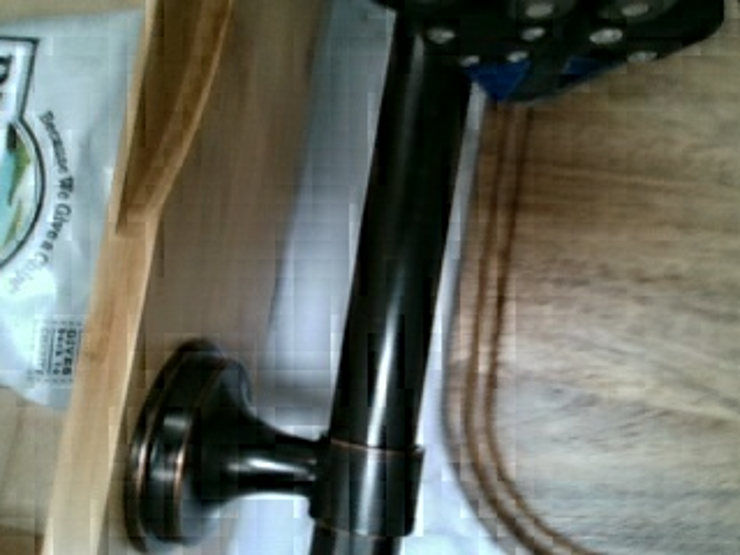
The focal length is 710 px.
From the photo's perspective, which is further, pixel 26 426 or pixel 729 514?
pixel 26 426

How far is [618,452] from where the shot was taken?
8.81 inches

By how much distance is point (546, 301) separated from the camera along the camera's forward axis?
0.761 feet

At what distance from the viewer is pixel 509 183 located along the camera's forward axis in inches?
9.35

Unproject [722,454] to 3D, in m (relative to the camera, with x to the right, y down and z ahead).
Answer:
(0.107, 0.054, 0.219)

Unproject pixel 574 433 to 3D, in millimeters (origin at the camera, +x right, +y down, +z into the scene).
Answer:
(65, 49, 227)

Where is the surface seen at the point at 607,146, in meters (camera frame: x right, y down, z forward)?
(0.077, -0.043, 0.233)

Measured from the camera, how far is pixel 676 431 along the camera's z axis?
0.222 metres

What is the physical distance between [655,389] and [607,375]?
15mm

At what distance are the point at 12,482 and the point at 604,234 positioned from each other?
0.216m

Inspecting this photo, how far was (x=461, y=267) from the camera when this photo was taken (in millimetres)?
238

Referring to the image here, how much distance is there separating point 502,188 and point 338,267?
61 millimetres

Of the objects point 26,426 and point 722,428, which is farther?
point 26,426

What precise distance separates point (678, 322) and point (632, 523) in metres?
0.064

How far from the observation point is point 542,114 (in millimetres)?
238

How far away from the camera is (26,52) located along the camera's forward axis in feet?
0.732

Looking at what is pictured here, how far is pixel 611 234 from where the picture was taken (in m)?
0.230

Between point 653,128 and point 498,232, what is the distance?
2.34 inches

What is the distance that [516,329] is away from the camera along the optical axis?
9.17 inches

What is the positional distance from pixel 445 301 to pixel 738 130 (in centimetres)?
10.7
